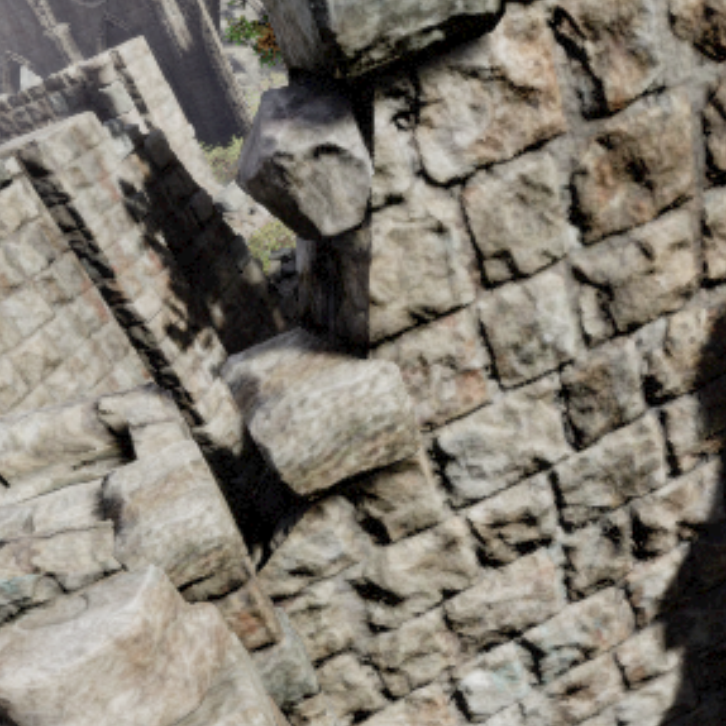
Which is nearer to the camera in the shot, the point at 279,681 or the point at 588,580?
the point at 279,681

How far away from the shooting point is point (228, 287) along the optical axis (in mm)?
14188

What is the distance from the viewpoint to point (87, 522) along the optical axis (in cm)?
348

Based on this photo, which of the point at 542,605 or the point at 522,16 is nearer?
the point at 522,16

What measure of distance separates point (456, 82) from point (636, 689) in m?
3.64

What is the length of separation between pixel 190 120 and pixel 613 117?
26.5 meters

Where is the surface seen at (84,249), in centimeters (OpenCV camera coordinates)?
(-339, -130, 1101)

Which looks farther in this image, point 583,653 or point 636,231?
point 583,653

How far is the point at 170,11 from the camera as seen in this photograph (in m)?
26.7

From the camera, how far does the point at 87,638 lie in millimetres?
2800

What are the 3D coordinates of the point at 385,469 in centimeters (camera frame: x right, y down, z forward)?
(11, 49, 363)

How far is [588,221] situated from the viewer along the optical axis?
3.56 metres

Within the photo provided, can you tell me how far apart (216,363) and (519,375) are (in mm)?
9381

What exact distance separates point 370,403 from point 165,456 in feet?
3.00

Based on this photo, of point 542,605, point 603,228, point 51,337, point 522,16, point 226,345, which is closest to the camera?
point 522,16

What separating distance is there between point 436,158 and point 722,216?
4.73 ft

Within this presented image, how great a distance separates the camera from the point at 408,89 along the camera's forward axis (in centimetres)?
318

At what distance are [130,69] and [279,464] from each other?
19246 mm

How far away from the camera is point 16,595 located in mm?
2989

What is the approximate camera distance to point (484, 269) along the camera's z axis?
3.48 metres

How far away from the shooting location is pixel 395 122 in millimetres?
3201

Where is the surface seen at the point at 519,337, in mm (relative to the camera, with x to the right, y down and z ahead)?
(706, -98, 3631)

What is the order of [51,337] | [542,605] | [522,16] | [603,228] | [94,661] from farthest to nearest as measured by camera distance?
1. [51,337]
2. [542,605]
3. [603,228]
4. [522,16]
5. [94,661]
